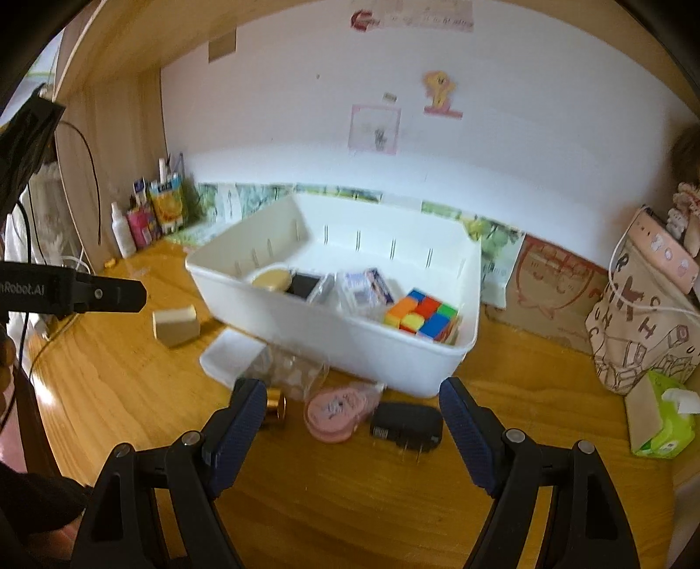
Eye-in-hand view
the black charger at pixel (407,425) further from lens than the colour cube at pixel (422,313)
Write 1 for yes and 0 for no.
0
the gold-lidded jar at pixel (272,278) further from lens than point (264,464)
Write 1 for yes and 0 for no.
1
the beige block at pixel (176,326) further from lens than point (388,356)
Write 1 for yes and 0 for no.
1
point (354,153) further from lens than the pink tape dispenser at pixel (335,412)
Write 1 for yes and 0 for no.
1
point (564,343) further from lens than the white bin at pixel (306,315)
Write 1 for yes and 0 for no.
1
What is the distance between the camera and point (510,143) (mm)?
259
